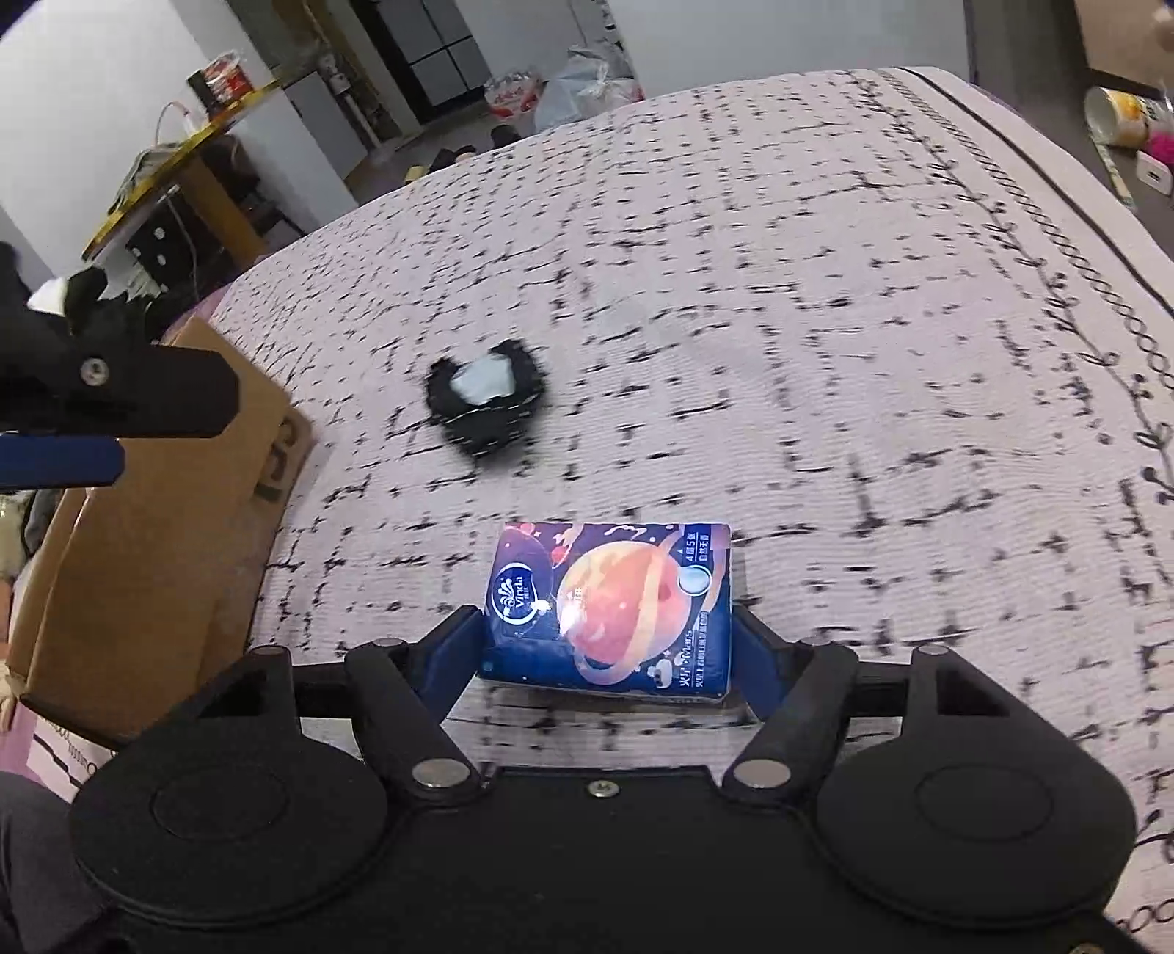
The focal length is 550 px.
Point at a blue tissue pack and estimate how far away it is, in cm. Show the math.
Location: (588, 607)
Edges: (605, 692), (606, 523)
Apparent size = sqrt((606 - 605)^2 + (692 - 523)^2) = 169 px
Real size ≈ 4.2 cm
Distance from the camera = focal length * real size / apparent size = 550 * 4.2 / 169 = 13.7 cm
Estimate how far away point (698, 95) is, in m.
0.40
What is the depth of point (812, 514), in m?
0.17
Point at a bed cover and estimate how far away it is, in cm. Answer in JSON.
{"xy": [850, 319], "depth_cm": 20.8}
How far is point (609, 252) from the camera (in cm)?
29.0
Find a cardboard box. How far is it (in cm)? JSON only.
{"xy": [144, 577], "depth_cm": 15.7}
